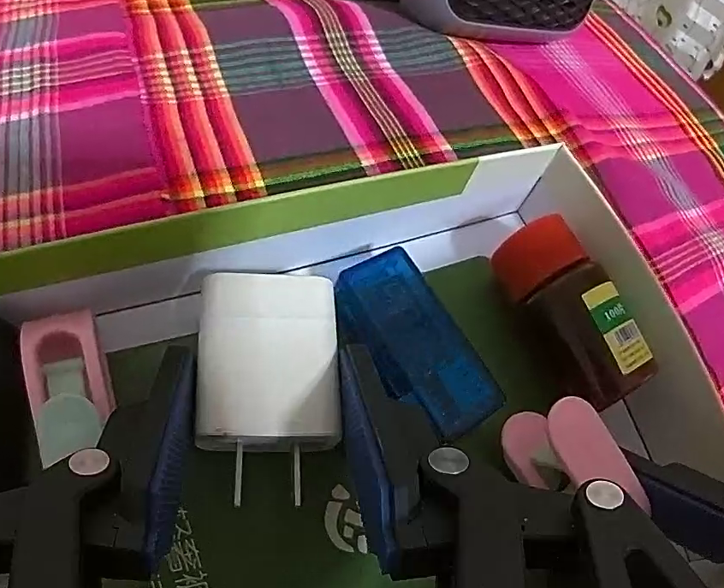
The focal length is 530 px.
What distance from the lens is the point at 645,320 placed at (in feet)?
0.466

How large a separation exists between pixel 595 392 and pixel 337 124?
0.127m

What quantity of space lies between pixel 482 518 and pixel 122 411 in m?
0.066

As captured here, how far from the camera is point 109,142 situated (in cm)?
15.6

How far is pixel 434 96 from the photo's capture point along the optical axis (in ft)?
0.682

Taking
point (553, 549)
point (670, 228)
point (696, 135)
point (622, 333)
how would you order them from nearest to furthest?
point (553, 549) → point (622, 333) → point (670, 228) → point (696, 135)

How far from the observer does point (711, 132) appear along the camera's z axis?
271 mm

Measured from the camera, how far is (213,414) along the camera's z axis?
0.106 metres

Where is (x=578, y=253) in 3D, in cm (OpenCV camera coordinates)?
(6.2, -1.0, 14.1)

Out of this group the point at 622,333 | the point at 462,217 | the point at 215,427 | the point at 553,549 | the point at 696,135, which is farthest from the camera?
the point at 696,135

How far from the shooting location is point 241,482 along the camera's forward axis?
11.7 cm

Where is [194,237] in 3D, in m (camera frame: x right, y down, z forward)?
(-0.038, -0.013, 0.115)

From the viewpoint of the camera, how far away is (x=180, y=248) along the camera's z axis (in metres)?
0.116

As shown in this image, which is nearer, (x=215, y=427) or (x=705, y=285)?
(x=215, y=427)

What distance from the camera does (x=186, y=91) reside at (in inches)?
6.96

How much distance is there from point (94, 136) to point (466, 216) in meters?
0.126

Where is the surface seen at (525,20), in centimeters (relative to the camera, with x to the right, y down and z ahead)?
(8.5, -12.7, 22.3)

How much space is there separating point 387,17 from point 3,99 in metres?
0.173

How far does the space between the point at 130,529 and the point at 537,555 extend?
0.206 ft

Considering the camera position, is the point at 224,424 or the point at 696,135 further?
the point at 696,135

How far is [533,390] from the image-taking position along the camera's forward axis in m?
0.149

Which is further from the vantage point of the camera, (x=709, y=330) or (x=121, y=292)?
(x=709, y=330)

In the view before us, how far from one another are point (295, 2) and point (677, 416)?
0.225 metres
